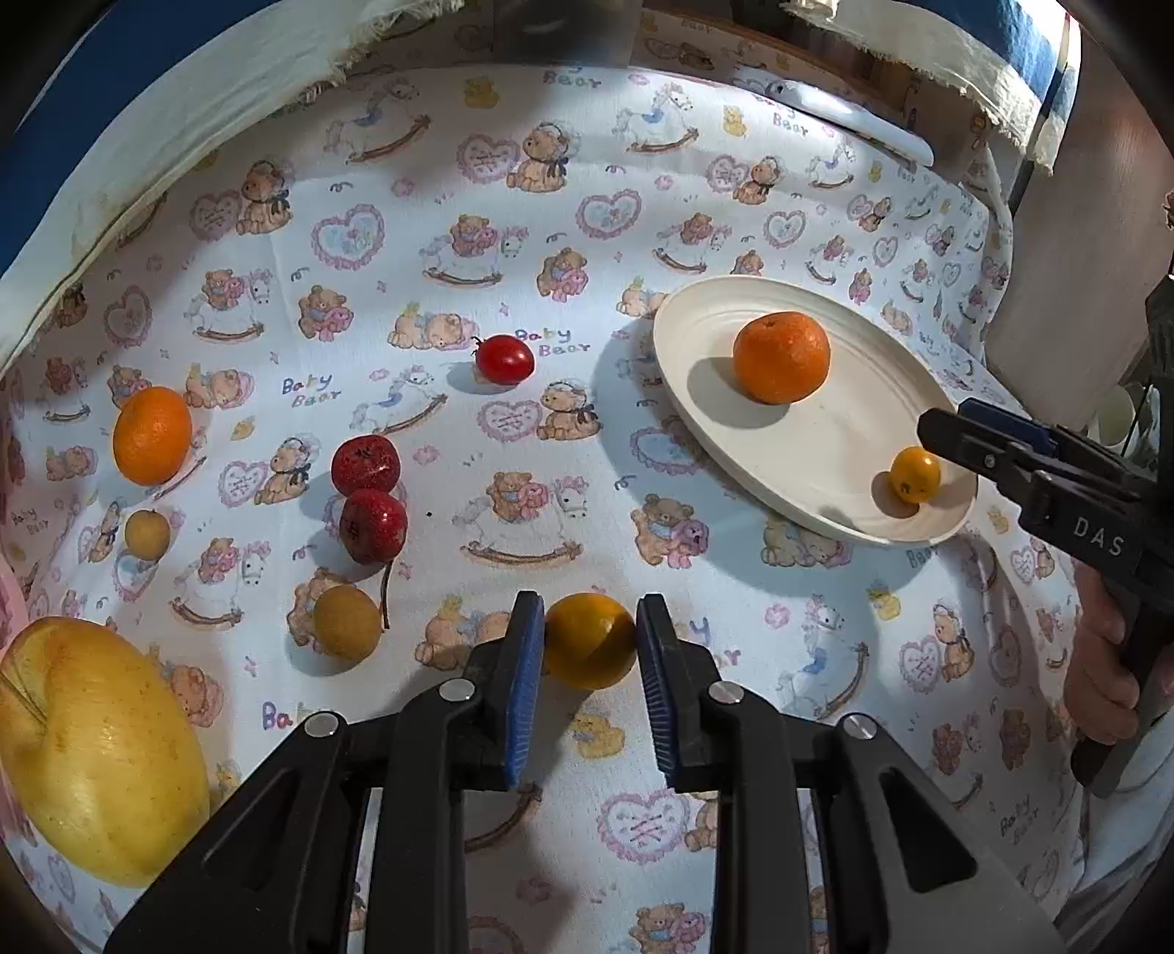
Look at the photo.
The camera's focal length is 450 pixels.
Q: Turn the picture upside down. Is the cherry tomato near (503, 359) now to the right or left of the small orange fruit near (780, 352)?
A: right
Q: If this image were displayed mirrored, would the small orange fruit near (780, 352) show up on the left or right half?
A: left
